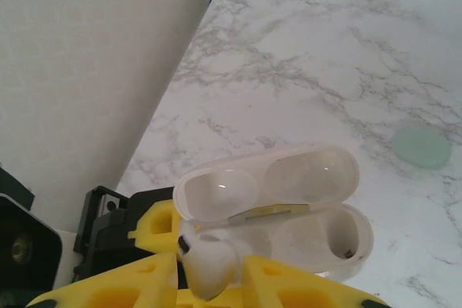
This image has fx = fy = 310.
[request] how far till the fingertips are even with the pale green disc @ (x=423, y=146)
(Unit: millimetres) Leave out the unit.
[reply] 277
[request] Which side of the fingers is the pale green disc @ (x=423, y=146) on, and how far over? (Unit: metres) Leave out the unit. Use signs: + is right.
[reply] 0.260
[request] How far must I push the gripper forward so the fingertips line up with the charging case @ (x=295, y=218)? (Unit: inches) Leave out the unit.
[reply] 0.6
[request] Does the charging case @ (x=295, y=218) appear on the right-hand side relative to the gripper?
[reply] yep
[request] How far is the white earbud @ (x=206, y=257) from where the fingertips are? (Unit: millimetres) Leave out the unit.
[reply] 9
